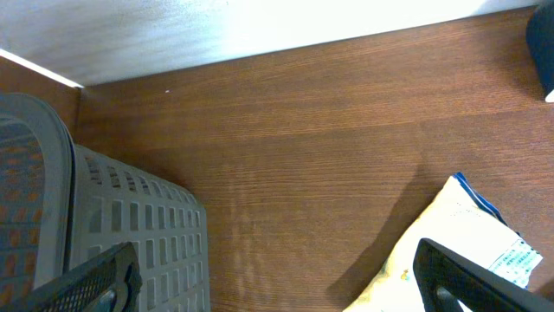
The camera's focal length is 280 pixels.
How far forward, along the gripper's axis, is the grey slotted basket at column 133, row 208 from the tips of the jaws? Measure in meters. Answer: Close to 0.167 meters.
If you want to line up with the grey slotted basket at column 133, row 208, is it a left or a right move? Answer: left
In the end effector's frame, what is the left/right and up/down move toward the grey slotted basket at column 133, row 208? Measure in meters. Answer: The gripper should go 0.150 meters left and 0.105 meters down.
